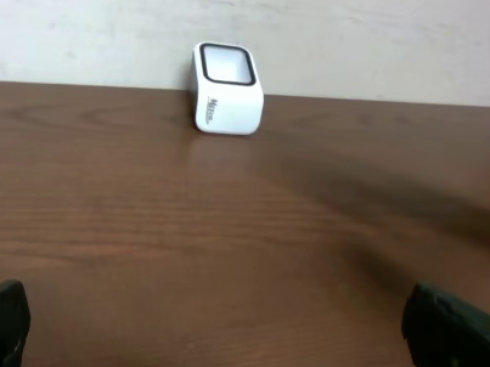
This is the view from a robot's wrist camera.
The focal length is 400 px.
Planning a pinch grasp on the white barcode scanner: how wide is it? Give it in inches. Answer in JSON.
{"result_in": 3.6}
